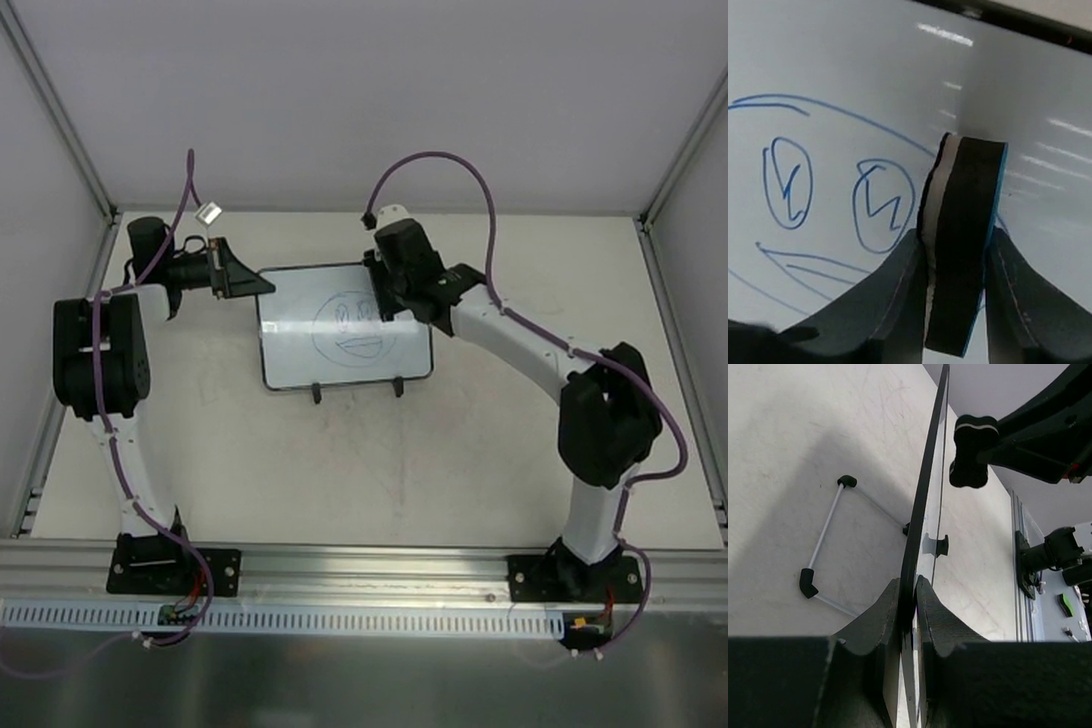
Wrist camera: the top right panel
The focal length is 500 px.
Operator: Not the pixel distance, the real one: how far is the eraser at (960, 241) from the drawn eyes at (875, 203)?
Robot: 8.2 centimetres
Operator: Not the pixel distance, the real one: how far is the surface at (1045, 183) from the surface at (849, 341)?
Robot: 12.4 centimetres
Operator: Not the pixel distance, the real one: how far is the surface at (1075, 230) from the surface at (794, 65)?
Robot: 12.0 centimetres
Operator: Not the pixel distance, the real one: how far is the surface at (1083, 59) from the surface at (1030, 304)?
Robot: 9.2 centimetres
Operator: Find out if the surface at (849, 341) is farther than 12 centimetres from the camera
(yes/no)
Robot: No.
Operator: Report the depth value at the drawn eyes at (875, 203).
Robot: The drawn eyes at (875, 203) sits about 20.7 centimetres away.
